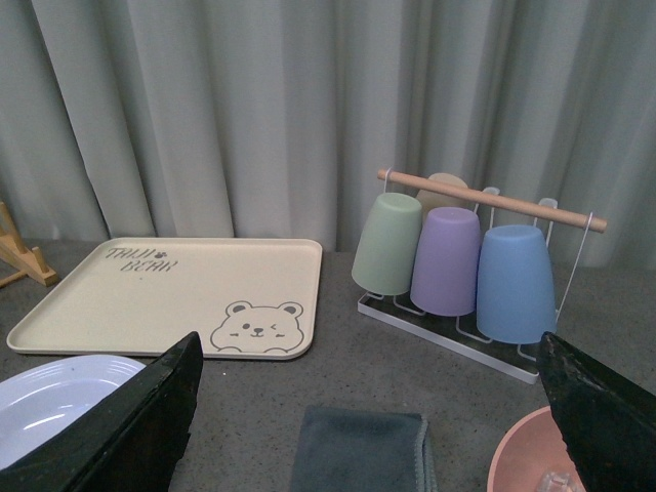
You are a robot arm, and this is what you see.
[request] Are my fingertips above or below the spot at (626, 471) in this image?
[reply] The fingertips appear above the spot at (626, 471) in the image.
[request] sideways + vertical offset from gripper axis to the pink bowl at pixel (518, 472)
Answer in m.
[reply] You'd move 0.129 m right and 0.215 m down.
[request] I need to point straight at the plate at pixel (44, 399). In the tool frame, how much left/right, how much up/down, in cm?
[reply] Go 29.3 cm left and 26.1 cm down.
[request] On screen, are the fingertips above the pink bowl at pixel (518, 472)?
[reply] Yes.
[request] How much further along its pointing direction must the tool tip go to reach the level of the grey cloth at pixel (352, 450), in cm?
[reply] The grey cloth at pixel (352, 450): 14.9 cm.
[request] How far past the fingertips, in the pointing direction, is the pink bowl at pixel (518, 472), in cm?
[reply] It's 9.7 cm.
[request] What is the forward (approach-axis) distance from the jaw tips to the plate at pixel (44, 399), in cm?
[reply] Around 19.9 cm forward.
